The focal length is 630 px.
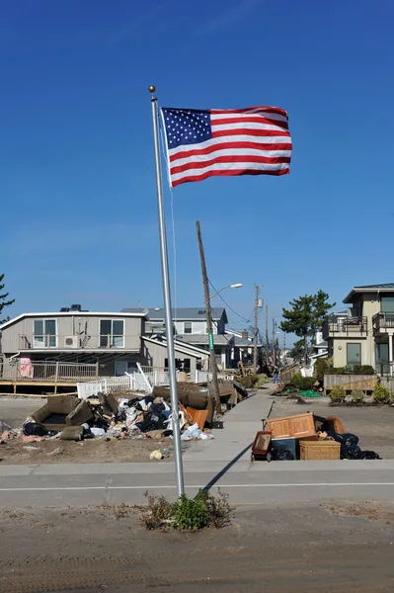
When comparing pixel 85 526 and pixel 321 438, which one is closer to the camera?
pixel 85 526

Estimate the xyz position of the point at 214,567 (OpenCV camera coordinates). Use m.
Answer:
(0.20, 3.05, 7.14)

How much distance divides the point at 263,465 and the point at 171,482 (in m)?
2.62

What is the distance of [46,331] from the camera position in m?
48.5

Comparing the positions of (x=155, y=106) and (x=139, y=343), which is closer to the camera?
(x=155, y=106)

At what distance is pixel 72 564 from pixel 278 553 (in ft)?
7.97

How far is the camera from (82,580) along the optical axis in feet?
22.2

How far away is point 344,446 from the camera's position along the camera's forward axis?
588 inches

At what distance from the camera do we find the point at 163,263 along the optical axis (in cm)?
933

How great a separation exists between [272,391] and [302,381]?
133 inches

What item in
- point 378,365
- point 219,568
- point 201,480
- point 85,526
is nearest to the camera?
point 219,568

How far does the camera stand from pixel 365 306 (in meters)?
46.1

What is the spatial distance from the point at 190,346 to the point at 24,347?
13503 mm

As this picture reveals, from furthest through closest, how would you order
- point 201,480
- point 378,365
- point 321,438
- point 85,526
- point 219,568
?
point 378,365
point 321,438
point 201,480
point 85,526
point 219,568

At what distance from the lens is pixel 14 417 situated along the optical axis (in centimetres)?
2736

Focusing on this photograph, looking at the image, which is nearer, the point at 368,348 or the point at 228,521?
the point at 228,521

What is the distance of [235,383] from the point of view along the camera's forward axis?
39.0 m

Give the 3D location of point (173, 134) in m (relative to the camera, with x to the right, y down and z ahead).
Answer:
(-0.36, -2.42, 9.52)

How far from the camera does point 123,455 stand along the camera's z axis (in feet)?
51.9

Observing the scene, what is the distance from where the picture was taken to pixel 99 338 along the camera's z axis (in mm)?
47781

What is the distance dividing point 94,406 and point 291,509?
12.2 meters

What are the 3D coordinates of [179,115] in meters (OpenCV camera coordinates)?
(-0.27, -2.73, 9.58)

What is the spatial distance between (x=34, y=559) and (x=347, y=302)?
165 ft
